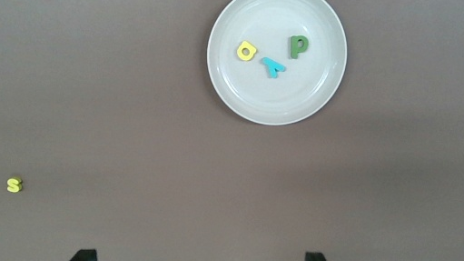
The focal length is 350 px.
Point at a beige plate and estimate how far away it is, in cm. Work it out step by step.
Pixel: (277, 93)
Endpoints: (207, 54), (347, 54)
Size in pixels = 347 - 207 = 140 px
Actual size: about 19.9 cm
Depth = focal length * actual size / size in pixels = 350 * 19.9 / 140 = 49.7 cm
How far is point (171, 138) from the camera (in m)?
0.56
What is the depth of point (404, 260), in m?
0.60
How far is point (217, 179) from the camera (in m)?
0.58
